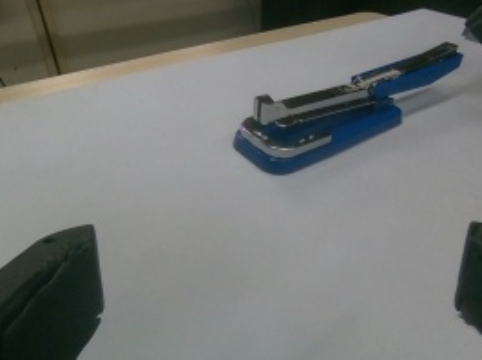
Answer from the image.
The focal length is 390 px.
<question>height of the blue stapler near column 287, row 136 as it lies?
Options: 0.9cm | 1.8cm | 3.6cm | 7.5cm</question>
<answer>3.6cm</answer>
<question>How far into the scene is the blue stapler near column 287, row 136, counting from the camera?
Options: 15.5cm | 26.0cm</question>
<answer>26.0cm</answer>
